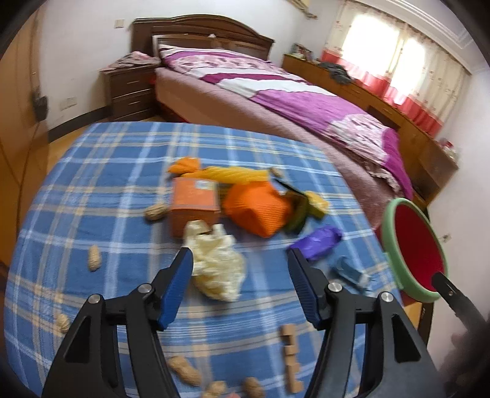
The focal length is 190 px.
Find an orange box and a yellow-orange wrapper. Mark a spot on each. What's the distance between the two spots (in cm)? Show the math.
Orange box: pixel (195, 200), depth ≈ 16.8 cm
Yellow-orange wrapper: pixel (226, 174), depth ≈ 21.9 cm
Difference in the image plane ≈ 3.9 cm
Depth difference = 21.9 - 16.8 = 5.1 cm
Total distance = √(difference in the image plane² + depth difference²) = √(3.9² + 5.1²) = 6.4 cm
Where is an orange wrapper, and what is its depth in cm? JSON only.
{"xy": [257, 211], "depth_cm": 19.4}
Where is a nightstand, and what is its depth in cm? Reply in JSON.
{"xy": [131, 91], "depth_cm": 114.8}
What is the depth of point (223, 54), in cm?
154.9
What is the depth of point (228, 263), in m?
0.15
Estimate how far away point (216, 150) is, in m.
0.32
